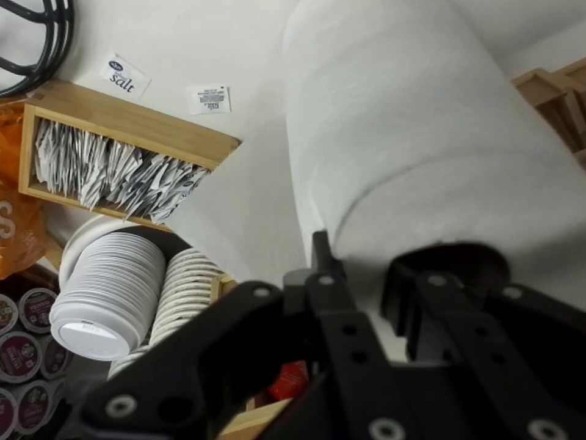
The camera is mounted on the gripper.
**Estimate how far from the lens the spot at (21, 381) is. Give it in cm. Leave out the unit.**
43.5

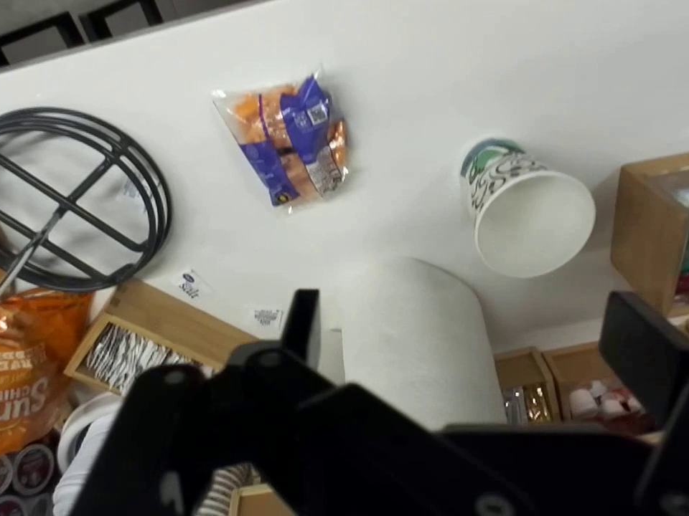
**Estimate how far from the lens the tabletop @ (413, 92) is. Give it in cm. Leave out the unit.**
43.1

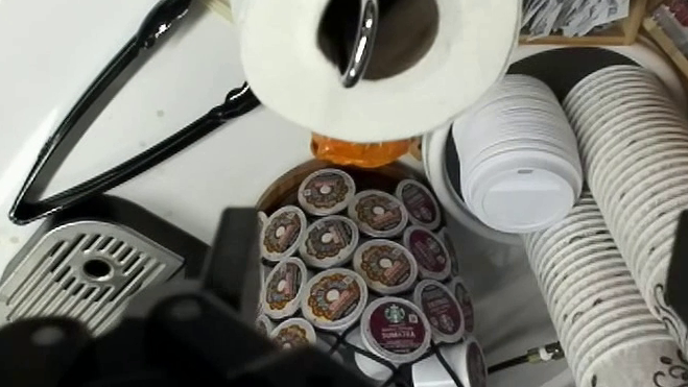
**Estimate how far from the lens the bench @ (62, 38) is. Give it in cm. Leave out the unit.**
61.1

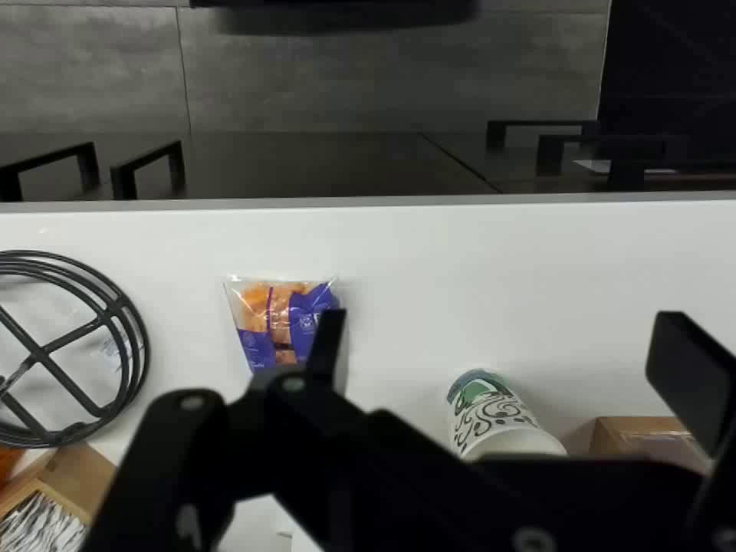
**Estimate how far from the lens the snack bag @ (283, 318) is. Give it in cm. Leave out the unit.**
44.7

